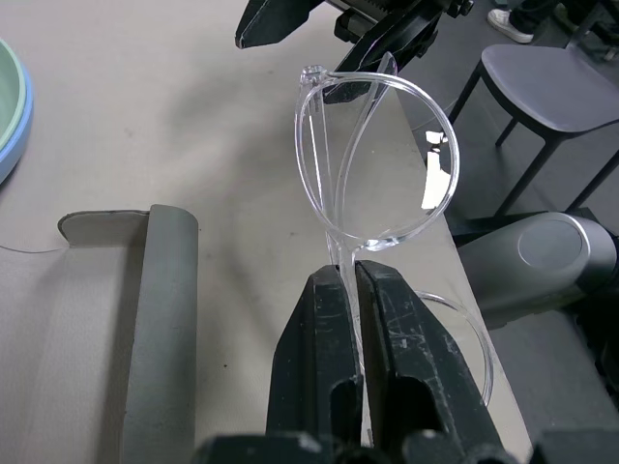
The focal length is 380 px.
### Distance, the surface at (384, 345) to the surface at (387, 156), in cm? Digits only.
14.1

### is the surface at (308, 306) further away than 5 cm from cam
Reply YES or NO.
YES

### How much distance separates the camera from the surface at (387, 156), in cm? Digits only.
19.2

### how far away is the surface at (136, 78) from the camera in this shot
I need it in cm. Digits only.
23.5

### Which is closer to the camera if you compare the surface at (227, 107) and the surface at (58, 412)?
surface at (58, 412)

